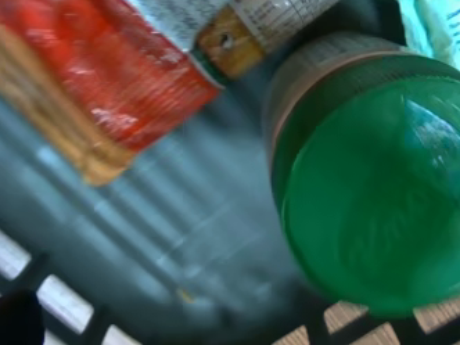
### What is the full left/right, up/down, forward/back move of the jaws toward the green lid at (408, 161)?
right: 3.4 cm, then up: 2.3 cm, then forward: 2.7 cm

